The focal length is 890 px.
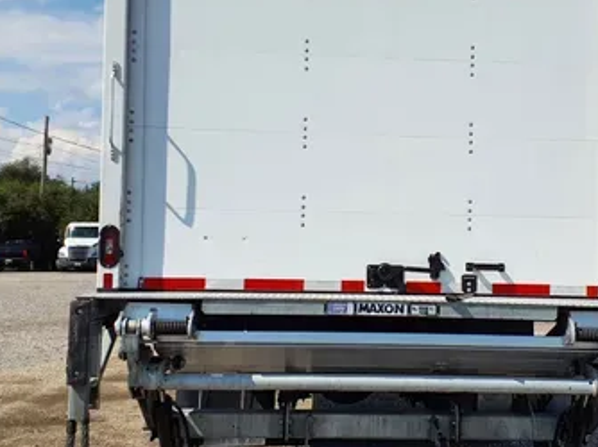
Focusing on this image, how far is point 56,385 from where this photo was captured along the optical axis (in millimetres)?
9901

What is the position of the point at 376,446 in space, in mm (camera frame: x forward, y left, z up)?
(4628, -406, -1151)

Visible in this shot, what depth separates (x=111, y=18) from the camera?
4.53 m

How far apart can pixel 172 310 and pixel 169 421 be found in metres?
0.75

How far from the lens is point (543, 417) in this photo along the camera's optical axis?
4642 mm

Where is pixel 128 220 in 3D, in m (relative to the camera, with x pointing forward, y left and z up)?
(4.59, 0.85, 0.01)

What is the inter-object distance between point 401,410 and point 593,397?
39.1 inches

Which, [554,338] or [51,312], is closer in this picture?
[554,338]

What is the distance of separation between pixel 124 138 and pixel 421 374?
1907 millimetres

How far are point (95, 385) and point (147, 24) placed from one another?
6.01ft

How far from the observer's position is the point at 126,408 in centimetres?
866

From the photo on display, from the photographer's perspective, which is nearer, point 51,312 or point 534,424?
point 534,424

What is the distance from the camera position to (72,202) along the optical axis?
2127 inches

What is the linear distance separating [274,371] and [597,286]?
1708 mm

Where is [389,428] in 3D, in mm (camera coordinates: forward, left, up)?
(4601, -469, -1054)

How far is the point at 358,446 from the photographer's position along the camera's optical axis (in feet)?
15.2

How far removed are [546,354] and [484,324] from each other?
504mm

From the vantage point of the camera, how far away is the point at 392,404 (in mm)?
5053

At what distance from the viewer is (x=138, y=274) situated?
4.59 metres

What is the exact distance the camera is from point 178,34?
4.62m

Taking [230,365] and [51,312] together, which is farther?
[51,312]
